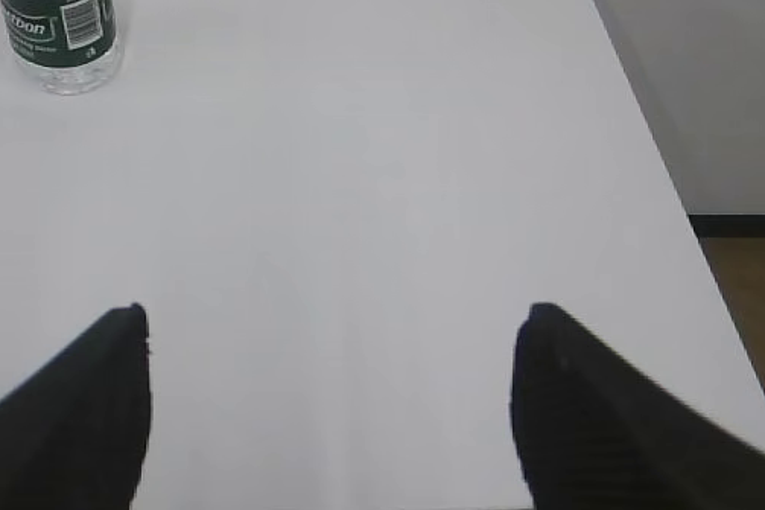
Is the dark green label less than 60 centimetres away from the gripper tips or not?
yep

